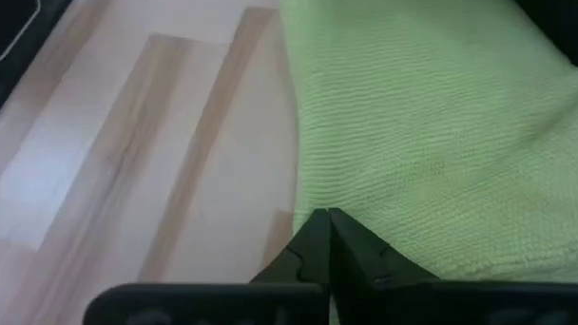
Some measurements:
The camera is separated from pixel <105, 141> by 13.9 cm.
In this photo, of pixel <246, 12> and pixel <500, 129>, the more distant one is pixel <246, 12>.
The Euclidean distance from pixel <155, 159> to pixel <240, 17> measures 8.5 cm.
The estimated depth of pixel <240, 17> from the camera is 16.2 cm.
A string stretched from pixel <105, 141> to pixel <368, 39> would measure 12.6 cm.
